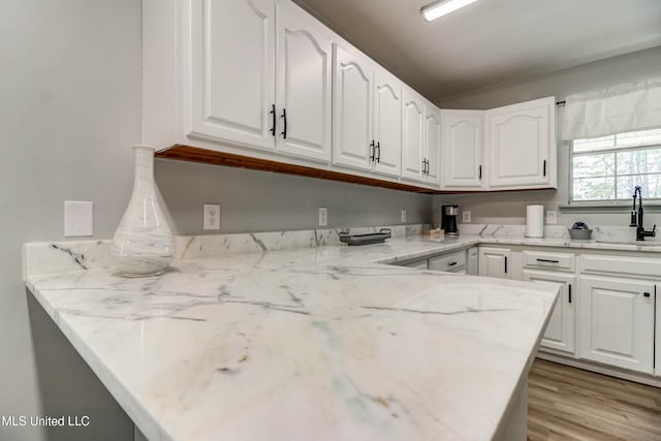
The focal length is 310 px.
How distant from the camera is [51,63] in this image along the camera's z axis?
1.06 meters

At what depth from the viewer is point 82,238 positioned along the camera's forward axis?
3.65 ft

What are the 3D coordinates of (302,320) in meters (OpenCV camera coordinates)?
(-0.05, 0.18, 0.57)

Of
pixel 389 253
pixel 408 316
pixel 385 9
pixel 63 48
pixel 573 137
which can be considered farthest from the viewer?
pixel 573 137

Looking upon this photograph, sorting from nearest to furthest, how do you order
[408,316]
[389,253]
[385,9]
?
1. [408,316]
2. [389,253]
3. [385,9]

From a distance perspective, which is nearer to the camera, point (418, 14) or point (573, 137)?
point (418, 14)

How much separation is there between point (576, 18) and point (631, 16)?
13.6 inches

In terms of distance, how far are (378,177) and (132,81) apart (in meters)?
1.43

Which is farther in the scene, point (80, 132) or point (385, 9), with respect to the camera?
point (385, 9)

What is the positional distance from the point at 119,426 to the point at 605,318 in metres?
2.84

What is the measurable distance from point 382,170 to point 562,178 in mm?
1813

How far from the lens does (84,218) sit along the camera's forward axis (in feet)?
3.67

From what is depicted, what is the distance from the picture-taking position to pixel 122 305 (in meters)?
0.68

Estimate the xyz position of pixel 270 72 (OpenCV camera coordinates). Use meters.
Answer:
(-0.26, -0.64, 1.35)

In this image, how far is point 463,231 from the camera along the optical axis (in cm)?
331

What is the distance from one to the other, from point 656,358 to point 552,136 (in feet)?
5.58

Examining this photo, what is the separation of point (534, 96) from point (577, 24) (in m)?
0.82

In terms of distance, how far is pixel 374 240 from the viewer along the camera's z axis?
2143 mm

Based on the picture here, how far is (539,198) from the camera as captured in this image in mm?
2865

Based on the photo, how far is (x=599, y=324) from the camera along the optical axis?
214 centimetres

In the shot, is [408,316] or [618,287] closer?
[408,316]

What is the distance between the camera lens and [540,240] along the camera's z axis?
2506 mm

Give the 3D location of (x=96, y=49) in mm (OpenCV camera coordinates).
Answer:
(-868, -636, 1151)
